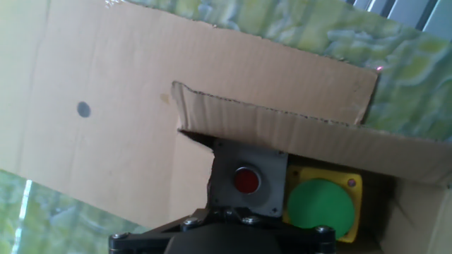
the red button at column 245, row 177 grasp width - 0.022 m
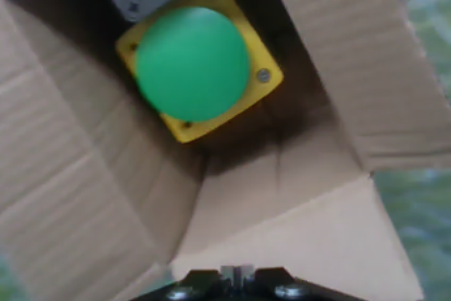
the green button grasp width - 0.058 m
